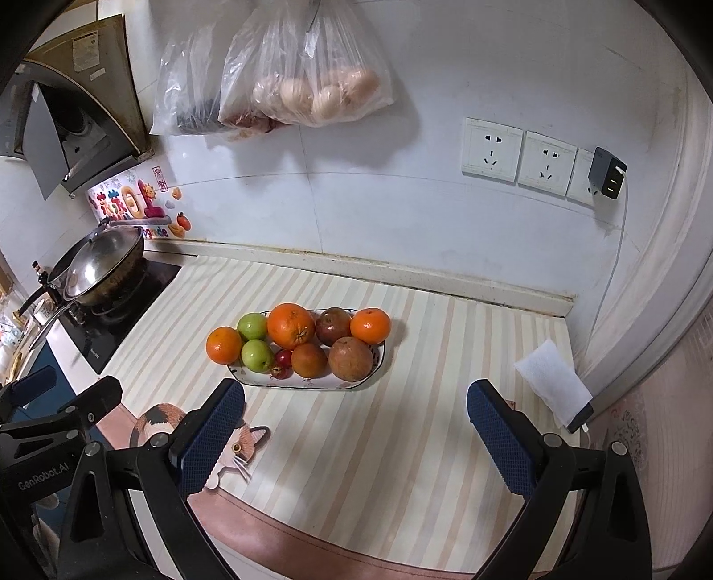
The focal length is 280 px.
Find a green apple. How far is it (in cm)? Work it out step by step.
Location: (258, 357)
Edges: (257, 339), (257, 372)
Size in the image = 372 - 339 = 33 px
Real size ≈ 5.3 cm
Depth = focal length * real size / size in the image = 280 * 5.3 / 33 = 45.0 cm
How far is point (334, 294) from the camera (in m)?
0.572
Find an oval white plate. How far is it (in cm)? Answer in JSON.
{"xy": [243, 375], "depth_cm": 42.9}
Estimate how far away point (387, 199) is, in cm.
45.2
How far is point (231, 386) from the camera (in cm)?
10.3
